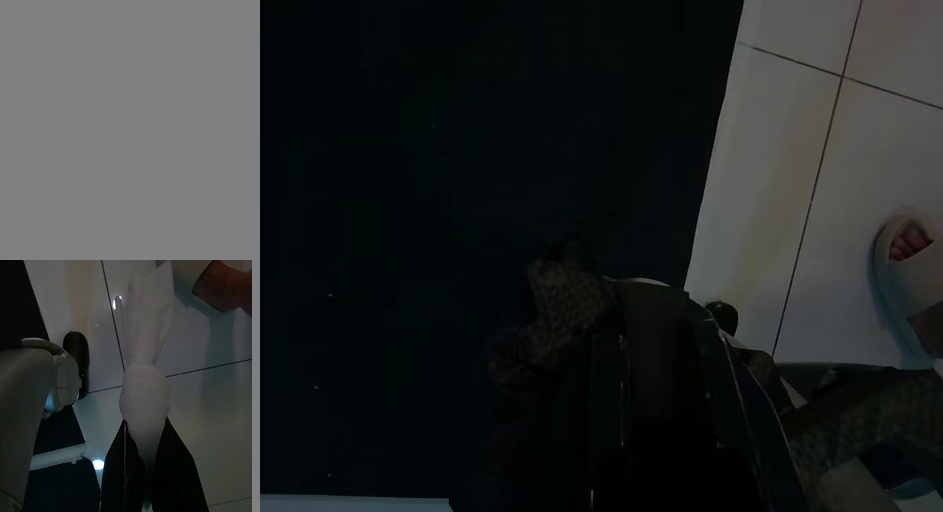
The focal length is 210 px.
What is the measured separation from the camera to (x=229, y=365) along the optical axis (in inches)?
25.57

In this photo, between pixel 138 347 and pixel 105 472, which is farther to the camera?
pixel 138 347

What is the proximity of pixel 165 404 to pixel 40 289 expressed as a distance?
58.5cm

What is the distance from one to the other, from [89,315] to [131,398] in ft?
1.782

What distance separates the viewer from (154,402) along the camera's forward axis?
0.252 feet

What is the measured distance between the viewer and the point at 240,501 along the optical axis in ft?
2.810

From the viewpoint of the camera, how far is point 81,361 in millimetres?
587

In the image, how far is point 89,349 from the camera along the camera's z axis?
23.66 inches

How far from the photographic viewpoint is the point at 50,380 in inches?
10.63

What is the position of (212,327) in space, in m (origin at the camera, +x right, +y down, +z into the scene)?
(0.246, -0.167, 0.604)

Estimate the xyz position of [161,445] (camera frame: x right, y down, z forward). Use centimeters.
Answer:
(1.1, 1.9, 6.8)

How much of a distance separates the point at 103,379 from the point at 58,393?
323 millimetres

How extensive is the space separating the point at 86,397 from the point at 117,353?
0.553 feet

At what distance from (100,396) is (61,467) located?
294mm

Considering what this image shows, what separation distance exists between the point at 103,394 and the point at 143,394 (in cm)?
57.4

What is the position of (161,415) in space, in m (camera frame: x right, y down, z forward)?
(0.012, 0.010, 0.075)

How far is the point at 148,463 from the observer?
0.071m

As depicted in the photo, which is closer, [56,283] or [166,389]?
[166,389]

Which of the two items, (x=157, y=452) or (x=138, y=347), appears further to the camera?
(x=138, y=347)

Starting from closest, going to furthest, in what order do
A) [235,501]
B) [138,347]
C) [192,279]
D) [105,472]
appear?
[105,472], [138,347], [192,279], [235,501]

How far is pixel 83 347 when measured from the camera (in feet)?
1.925

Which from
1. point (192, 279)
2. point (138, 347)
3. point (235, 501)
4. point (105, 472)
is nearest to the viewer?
point (105, 472)

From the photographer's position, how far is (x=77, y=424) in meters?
0.688
